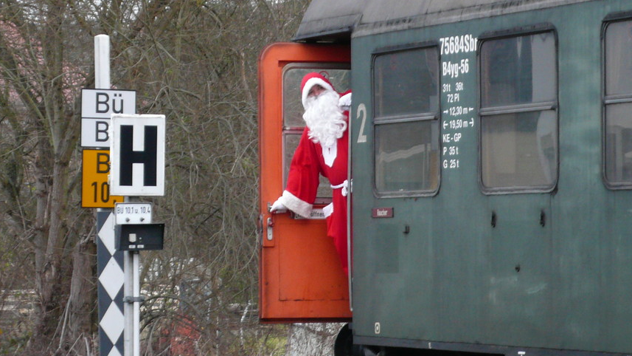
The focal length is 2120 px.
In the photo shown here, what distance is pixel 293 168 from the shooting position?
14.7 metres

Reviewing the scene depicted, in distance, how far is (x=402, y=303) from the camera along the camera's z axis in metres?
12.9

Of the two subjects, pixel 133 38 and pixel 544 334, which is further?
pixel 133 38

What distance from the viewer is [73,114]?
24.1 m

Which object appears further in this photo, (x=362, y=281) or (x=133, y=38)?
(x=133, y=38)

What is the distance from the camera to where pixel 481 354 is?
13260 mm

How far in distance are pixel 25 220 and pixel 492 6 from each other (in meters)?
14.6

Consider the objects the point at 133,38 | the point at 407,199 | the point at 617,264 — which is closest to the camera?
the point at 617,264

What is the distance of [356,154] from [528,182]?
7.53 feet

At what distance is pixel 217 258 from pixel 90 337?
203 cm

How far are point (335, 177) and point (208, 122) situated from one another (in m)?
9.73

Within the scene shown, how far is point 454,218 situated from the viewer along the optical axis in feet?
40.0

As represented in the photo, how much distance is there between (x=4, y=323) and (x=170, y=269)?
2.66 m

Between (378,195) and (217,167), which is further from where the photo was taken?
(217,167)

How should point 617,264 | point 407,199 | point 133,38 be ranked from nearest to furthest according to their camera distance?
point 617,264 < point 407,199 < point 133,38

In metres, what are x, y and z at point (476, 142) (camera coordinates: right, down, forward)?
(0.91, -0.20, 11.95)

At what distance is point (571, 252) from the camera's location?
431 inches

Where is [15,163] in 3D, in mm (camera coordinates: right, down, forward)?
(-3519, -169, 24906)

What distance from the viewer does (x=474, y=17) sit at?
12.1 meters

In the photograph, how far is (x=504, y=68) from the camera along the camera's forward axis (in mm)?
11779

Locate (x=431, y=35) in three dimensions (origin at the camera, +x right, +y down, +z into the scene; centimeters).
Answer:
(69, -85, 1260)

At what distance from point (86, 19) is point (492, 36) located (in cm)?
1222

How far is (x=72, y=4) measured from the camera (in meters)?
23.1
